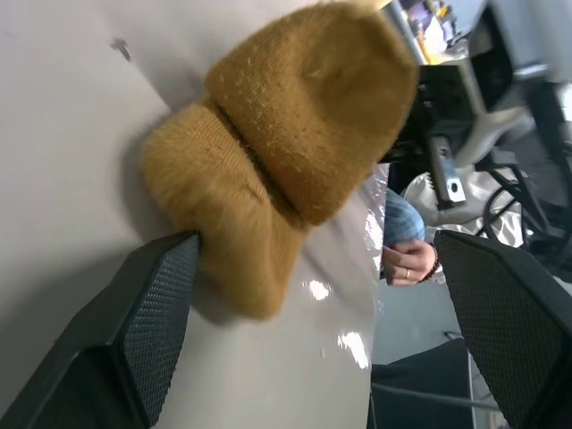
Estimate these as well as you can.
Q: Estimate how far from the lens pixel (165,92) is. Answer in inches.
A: About 4.9 in
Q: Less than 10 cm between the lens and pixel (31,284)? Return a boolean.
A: True
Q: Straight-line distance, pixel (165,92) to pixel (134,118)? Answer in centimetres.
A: About 2.0 cm
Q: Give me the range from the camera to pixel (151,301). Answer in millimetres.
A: About 68 mm
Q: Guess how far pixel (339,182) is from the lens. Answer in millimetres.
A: About 131 mm
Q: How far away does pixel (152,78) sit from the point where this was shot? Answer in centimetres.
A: About 12.3 cm
